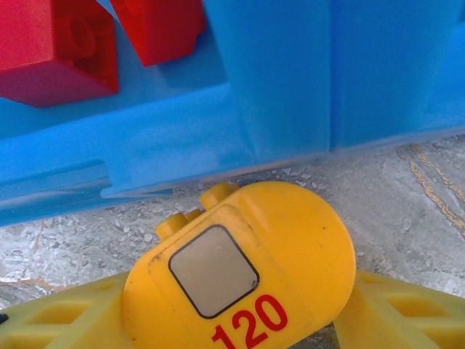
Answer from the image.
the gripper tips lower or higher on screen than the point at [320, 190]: Lower.
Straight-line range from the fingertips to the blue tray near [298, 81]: 8 cm.
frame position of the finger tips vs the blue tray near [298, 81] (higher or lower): Lower.
